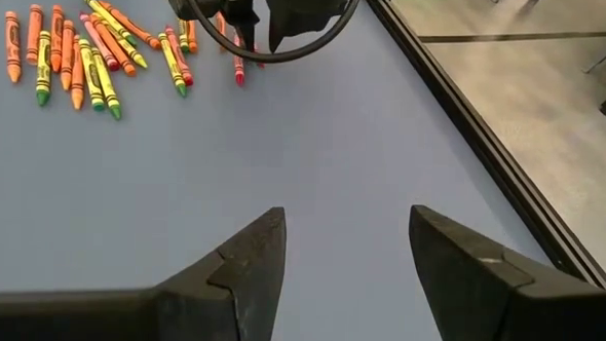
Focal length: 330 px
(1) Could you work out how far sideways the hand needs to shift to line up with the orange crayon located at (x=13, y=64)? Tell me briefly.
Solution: My estimate is 26.9 cm to the left.
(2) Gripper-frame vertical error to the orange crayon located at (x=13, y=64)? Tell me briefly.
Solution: It's 4.0 cm up.
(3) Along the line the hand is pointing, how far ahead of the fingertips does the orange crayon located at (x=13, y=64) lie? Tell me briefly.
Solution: The orange crayon located at (x=13, y=64) is 20.1 cm ahead.
